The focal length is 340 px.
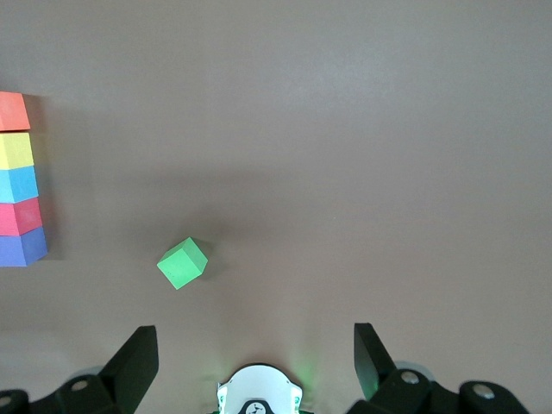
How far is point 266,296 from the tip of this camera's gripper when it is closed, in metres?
0.540

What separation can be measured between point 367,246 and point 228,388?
0.428 meters

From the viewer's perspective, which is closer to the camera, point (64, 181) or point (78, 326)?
point (64, 181)

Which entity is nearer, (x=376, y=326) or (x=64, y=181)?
(x=64, y=181)

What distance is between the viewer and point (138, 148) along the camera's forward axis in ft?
2.005

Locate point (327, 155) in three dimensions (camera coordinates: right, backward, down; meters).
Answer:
(0.090, -0.613, -0.097)

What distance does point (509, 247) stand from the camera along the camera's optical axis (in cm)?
65.9

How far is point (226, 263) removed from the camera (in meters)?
0.671

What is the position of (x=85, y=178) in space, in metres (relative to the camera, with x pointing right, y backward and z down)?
(-0.363, -0.626, -0.056)

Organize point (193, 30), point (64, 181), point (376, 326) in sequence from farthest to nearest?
point (376, 326) > point (64, 181) > point (193, 30)

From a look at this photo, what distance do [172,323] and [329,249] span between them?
368mm

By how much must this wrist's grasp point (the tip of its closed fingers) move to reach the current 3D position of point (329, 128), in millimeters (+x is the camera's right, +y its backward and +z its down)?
(104, -436, -203)

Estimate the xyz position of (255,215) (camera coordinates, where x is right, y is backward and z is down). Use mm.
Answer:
(-43, -644, 13)

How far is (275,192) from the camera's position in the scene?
0.632 m

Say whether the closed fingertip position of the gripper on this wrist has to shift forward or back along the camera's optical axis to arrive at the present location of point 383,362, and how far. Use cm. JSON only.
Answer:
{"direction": "back", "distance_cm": 4.9}

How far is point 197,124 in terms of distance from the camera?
599mm

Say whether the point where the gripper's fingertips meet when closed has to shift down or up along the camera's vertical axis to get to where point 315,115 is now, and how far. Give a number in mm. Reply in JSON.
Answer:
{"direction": "up", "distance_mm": 226}

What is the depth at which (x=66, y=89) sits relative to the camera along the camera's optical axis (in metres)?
0.584

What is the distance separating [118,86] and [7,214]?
298 mm

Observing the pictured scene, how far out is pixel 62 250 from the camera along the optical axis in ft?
2.184

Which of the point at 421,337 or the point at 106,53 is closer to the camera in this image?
the point at 106,53

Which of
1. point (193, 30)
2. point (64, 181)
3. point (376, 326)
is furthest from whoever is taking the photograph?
point (376, 326)

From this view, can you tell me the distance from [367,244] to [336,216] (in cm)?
8.7

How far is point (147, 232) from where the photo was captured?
0.654 m

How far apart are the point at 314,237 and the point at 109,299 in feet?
1.461

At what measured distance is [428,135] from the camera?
1.976 feet

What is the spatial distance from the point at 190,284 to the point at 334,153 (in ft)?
1.275
